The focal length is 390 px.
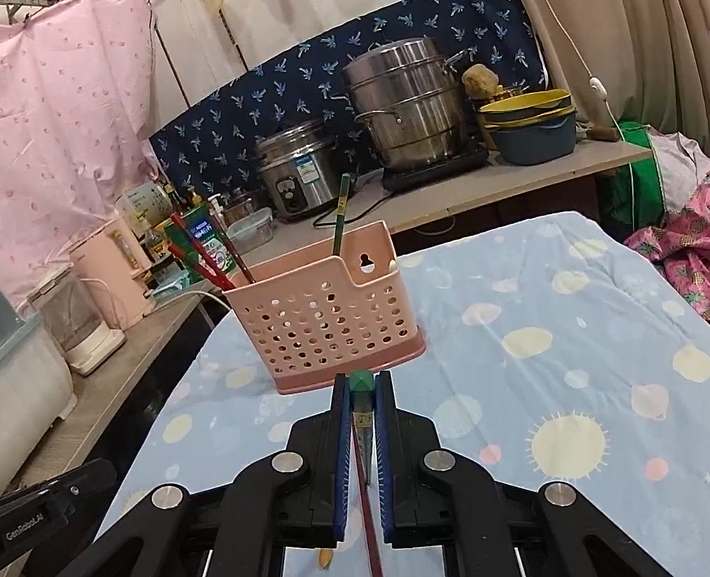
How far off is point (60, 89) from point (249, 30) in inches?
28.28

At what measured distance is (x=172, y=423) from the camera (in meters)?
0.478

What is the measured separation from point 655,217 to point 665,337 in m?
0.667

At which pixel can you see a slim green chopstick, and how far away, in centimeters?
(361,384), 12.0 centimeters

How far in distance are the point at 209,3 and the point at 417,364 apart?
1.309 m

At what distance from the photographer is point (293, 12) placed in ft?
3.742

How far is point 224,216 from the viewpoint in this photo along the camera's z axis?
1274 mm

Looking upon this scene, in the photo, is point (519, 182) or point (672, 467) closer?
point (672, 467)

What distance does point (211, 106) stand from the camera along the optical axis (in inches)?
48.40

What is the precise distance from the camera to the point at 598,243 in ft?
1.525

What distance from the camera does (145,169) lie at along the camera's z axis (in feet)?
4.264

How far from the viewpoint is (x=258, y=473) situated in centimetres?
7.3

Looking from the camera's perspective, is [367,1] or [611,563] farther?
[367,1]

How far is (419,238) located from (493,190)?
0.188 m

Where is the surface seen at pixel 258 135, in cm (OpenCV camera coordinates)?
(-34.6, -54.5, 128.1)

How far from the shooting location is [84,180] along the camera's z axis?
0.993 meters

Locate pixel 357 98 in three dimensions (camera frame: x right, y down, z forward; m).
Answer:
(0.005, -0.475, 0.891)

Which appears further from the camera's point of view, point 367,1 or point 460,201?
point 367,1
